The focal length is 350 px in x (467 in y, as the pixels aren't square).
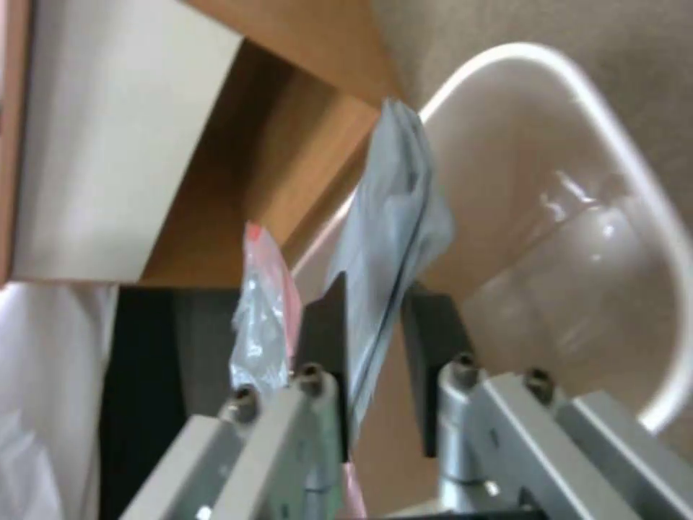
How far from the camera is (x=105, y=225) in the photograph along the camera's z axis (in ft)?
1.386

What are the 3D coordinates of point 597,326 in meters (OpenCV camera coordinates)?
(0.247, 0.049, 0.343)

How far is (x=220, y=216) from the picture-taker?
689 mm

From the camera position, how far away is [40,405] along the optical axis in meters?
0.432

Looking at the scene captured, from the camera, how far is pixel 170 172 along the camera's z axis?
15.98 inches

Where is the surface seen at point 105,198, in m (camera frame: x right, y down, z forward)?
(-0.274, -0.052, 0.395)

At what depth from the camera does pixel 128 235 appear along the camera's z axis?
0.450 metres

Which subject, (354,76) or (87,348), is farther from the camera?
(87,348)

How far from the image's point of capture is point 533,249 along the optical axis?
38.1 centimetres

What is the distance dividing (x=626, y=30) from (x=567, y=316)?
0.716 ft

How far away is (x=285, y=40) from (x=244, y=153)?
390 mm

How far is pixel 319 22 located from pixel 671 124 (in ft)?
1.205

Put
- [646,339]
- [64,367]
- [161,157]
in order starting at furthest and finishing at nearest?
[64,367]
[161,157]
[646,339]

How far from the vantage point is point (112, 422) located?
1.666 feet

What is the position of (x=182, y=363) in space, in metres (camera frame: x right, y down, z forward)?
(-0.299, 0.141, 0.638)

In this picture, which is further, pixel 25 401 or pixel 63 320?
pixel 63 320

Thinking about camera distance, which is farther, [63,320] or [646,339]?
[63,320]

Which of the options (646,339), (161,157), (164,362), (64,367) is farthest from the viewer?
(164,362)

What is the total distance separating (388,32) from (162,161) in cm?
36.8

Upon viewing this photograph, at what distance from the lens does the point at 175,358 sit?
62.5 centimetres

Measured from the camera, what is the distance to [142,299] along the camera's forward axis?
0.622 m

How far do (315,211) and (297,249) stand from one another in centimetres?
10.3

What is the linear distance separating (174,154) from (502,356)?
411 mm
